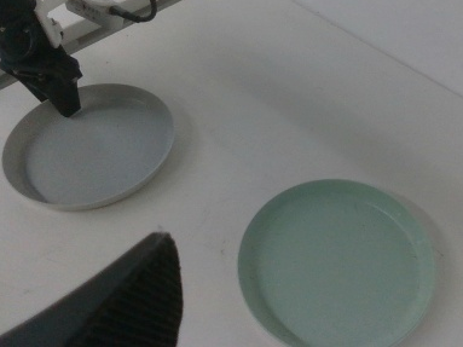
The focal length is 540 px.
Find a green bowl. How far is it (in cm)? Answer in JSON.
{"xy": [337, 262], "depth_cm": 53.2}
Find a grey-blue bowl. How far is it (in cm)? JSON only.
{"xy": [91, 148], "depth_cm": 62.7}
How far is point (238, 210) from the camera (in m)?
0.576
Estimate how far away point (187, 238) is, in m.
0.551
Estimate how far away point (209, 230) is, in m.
0.559
